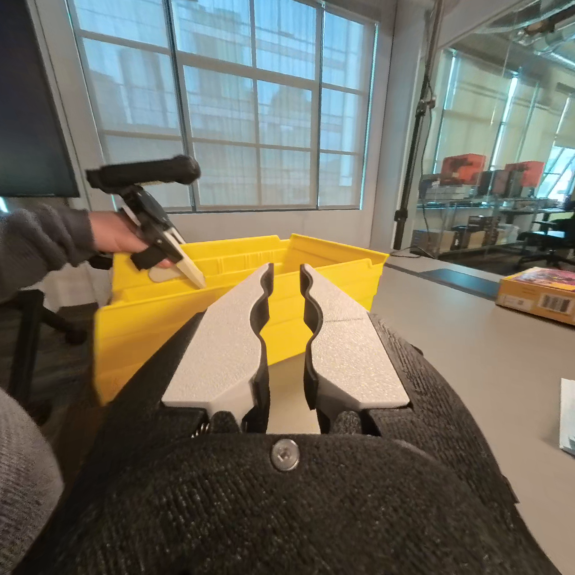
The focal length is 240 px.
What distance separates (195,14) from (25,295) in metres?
2.69

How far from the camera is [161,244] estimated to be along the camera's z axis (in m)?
0.31

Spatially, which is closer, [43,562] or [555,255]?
[43,562]

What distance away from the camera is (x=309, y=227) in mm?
3178

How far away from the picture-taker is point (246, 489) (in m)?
0.04

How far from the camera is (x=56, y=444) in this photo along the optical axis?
176 mm

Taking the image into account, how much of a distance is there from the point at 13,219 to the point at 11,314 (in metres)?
2.65

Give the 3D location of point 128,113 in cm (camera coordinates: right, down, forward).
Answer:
(-142.2, -155.0, 215.1)

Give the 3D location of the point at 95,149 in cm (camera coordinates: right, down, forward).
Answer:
(-166.9, -120.3, 209.9)

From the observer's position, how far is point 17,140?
0.88 metres

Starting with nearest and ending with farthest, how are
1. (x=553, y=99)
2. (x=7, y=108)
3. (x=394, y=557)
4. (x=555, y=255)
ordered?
(x=394, y=557), (x=7, y=108), (x=555, y=255), (x=553, y=99)

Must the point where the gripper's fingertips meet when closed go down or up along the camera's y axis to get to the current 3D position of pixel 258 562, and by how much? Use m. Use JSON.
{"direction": "down", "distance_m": 0.057}

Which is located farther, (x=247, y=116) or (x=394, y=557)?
(x=247, y=116)

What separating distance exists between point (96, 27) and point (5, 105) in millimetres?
1874

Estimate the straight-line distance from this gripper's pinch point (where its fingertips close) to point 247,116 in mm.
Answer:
3026

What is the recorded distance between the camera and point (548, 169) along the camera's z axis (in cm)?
452.6

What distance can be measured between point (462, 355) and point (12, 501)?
366 millimetres

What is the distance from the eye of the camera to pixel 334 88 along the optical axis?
2.83 meters

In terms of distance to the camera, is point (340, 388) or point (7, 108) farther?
point (7, 108)

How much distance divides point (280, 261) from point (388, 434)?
409mm

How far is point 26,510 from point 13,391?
52.40 inches

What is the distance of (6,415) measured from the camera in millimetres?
157

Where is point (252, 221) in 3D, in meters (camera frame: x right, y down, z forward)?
(-0.409, -0.784, 2.851)

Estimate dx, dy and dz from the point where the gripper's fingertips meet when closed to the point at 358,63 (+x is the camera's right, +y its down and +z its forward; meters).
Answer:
(0.837, -2.648, 2.707)

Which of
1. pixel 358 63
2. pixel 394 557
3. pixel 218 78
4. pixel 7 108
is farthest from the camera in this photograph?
pixel 358 63

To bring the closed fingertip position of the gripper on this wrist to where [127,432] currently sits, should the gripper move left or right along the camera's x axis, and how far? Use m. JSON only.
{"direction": "left", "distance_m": 0.038}

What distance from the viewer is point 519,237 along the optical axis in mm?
4106
